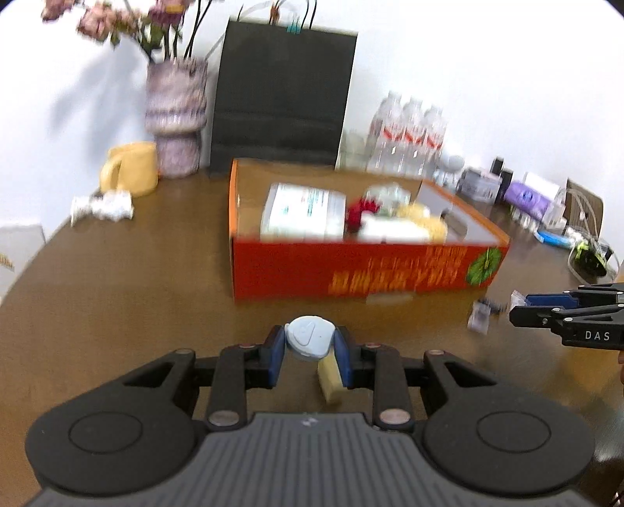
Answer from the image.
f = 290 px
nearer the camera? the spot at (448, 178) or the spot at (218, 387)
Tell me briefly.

The spot at (218, 387), I think.

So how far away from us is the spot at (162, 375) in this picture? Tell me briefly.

Estimated at 0.081 meters.

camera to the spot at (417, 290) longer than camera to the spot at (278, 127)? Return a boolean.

False

